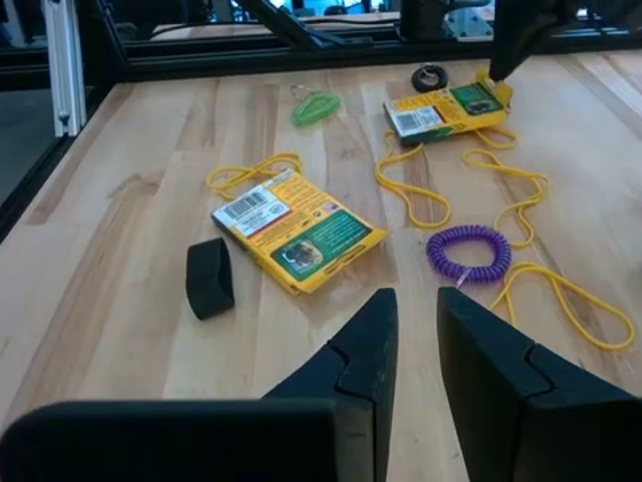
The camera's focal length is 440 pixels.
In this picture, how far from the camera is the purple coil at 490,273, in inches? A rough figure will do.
The purple coil at 490,273 sits about 11 in away.
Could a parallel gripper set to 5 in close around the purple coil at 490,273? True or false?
true
